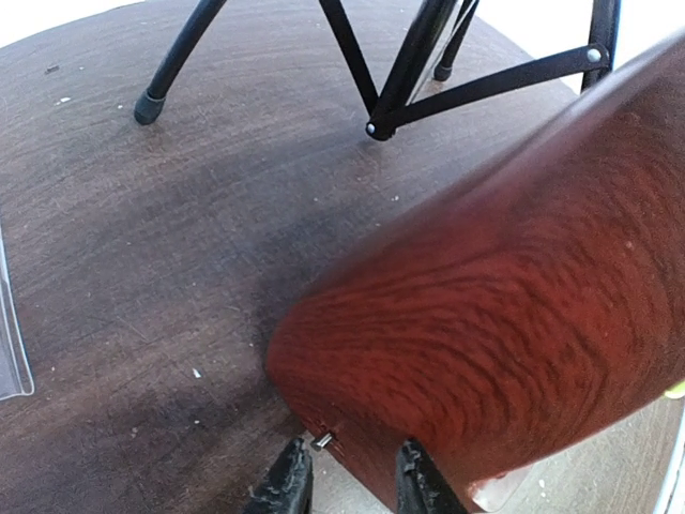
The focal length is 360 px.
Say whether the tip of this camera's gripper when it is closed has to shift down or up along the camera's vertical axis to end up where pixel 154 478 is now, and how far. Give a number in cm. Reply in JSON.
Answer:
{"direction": "down", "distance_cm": 3.4}

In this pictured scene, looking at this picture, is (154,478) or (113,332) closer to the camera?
(154,478)

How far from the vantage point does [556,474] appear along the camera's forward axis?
165 mm

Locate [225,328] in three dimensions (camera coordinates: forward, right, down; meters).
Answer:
(0.159, -0.058, 0.028)

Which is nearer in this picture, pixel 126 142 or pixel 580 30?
pixel 126 142

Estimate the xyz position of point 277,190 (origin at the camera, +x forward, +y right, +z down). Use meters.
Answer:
(0.208, -0.044, -0.046)

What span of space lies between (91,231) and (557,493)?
30.0cm

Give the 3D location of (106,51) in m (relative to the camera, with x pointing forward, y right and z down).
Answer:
(0.234, -0.221, -0.195)

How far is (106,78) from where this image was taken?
0.712ft

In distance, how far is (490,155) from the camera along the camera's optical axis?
29.9cm

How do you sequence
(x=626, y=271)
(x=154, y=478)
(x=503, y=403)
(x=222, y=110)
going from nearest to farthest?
(x=626, y=271), (x=503, y=403), (x=154, y=478), (x=222, y=110)

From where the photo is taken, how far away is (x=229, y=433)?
136 millimetres

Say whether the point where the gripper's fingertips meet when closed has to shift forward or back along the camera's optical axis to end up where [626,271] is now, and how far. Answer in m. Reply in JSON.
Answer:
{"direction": "back", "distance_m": 0.049}

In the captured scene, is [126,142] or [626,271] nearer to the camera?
[626,271]

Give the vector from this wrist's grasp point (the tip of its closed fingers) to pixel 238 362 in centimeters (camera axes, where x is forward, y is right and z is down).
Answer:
(6.0, -5.2, -1.1)

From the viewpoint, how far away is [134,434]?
0.12 m

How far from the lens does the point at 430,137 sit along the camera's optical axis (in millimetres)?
283

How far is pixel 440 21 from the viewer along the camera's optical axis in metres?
0.17

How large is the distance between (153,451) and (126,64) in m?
0.29

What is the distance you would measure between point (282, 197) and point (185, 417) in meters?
0.13

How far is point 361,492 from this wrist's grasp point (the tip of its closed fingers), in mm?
65

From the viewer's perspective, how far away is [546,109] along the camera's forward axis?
0.42 m

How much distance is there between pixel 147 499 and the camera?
111 millimetres

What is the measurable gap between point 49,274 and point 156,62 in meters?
0.20

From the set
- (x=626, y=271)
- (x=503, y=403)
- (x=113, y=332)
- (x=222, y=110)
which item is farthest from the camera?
(x=222, y=110)

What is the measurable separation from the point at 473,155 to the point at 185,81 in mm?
246

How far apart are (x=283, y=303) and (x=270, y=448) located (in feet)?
0.23
